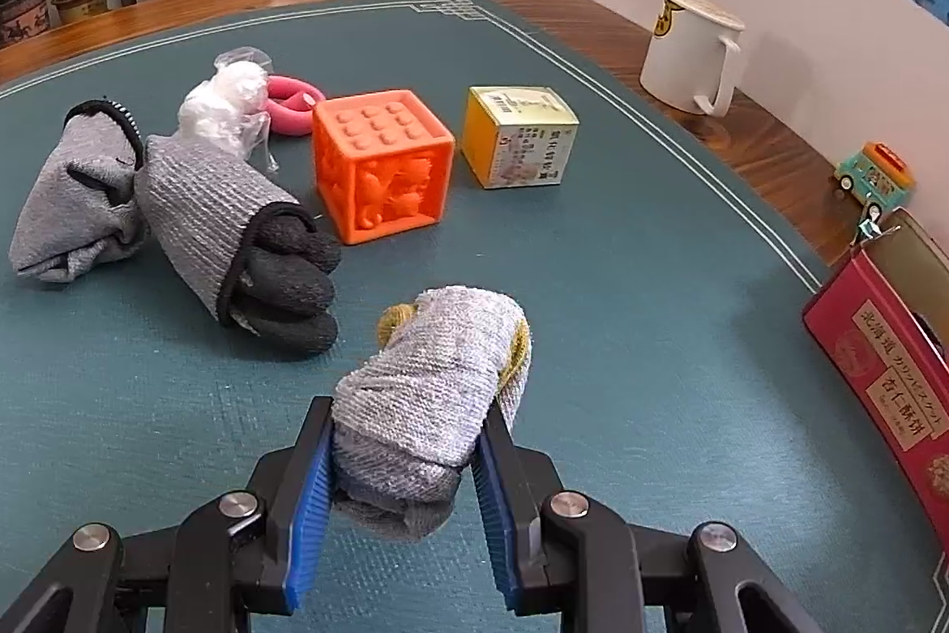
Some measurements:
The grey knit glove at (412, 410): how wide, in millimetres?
Around 29 mm
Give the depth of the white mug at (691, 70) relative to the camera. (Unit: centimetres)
Around 36.5 cm
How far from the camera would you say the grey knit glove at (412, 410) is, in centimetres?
Around 9.7 cm
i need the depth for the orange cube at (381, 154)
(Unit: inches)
Around 8.2 in
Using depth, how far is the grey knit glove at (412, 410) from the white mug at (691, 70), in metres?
Around 0.429 m
